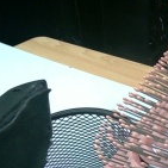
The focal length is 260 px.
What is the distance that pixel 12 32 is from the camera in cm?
137.9

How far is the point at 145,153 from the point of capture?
12.7cm

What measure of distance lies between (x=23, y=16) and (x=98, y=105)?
3.724 ft

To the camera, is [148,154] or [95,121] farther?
[95,121]

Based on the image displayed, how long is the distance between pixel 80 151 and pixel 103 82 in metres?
0.203

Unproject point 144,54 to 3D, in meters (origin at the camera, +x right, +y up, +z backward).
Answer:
(0.375, 0.184, -1.565)

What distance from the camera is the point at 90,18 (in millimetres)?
1476

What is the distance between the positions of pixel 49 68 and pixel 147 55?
1.200 m

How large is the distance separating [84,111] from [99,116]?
0.46 inches

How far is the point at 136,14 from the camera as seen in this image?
1.442 m

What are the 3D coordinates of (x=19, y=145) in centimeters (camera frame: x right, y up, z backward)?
(-1.6, -1.6, -7.6)

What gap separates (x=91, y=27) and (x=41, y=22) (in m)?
0.268

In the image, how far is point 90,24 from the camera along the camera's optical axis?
1.492m

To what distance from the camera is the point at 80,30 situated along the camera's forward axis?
1.487 meters

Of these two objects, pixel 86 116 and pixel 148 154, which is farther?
pixel 86 116

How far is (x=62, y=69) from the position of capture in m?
0.452

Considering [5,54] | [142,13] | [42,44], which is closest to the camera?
[5,54]

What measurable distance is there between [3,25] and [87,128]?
1233 mm

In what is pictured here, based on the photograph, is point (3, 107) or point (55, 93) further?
point (55, 93)

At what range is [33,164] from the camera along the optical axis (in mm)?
82

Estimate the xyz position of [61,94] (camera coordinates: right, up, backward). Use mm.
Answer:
(-30, -15, -390)

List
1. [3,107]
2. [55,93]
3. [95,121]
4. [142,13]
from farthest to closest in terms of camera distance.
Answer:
[142,13] > [55,93] > [95,121] > [3,107]

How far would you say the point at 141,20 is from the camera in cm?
145.3
